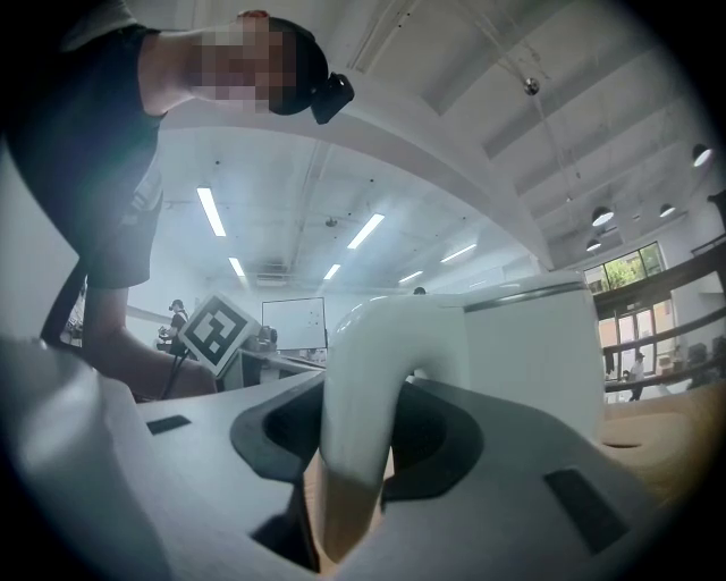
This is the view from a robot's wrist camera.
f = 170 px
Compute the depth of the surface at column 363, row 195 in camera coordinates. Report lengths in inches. 125.7 inches from the camera.
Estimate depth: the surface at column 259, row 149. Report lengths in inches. 68.2 inches or so.
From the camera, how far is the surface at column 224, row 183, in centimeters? Roughly 206.0 centimeters from the viewpoint.
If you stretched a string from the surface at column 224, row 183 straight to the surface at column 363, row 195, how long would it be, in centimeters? It's about 255.5 centimeters.
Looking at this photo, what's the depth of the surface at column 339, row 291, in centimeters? I'd say 638.0 centimeters.
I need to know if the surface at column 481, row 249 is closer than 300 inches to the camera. yes
